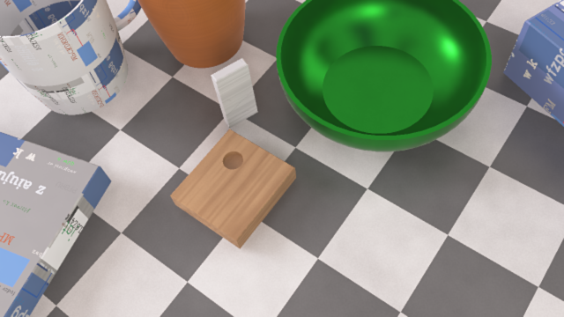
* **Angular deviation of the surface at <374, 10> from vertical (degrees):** 37
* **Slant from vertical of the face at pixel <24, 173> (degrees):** 90
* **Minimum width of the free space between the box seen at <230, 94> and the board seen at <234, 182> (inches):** 0.4
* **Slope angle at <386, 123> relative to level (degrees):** 0
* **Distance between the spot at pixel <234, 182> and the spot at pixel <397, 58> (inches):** 6.0
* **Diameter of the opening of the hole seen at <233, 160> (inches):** 0.5
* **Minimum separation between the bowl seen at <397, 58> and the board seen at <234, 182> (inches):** 1.1
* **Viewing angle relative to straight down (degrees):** 30
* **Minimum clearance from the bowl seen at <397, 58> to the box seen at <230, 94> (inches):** 0.7
